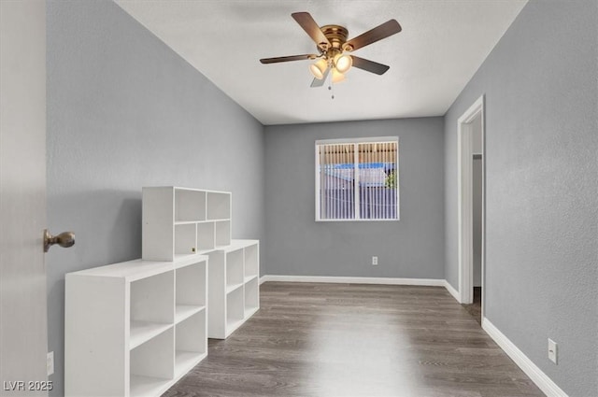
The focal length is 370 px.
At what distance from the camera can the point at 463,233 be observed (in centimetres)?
438

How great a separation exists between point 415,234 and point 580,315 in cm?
367

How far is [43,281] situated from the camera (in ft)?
2.61

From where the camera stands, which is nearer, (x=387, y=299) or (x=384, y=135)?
(x=387, y=299)

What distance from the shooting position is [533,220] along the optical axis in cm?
238

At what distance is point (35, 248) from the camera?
76 centimetres

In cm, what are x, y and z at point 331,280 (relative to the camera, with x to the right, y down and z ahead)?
(49, 125, 568)

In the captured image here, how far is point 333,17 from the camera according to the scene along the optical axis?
2627mm

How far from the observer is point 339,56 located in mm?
2805

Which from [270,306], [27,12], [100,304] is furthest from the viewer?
[270,306]

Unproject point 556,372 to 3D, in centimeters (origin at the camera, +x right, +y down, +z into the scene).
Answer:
(143, 97, 208)

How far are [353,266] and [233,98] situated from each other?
9.78 ft

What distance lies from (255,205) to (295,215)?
0.71m

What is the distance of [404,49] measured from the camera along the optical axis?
3146mm

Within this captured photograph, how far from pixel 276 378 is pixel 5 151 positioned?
7.21ft

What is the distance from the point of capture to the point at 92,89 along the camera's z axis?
228cm

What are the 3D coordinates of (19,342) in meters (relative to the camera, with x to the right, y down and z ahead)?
(-0.51, 0.26, 0.69)

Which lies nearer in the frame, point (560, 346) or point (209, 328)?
point (560, 346)

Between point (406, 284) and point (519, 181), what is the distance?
3180 mm

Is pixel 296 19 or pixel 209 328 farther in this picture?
pixel 209 328

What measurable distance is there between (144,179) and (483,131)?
2931 millimetres

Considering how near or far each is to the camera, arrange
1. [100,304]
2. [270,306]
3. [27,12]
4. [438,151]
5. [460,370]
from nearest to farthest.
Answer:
[27,12]
[100,304]
[460,370]
[270,306]
[438,151]

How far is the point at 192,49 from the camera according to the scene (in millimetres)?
3172
